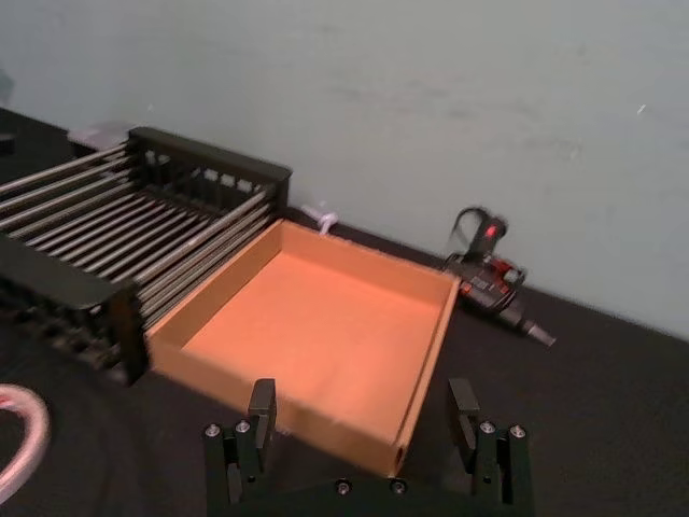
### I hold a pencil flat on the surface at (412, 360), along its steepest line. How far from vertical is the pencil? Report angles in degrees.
89 deg

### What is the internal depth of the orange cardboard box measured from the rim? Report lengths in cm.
3.7 centimeters

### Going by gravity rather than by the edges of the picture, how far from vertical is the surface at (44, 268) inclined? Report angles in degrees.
89 deg

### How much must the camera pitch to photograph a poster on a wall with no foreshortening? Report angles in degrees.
34 deg

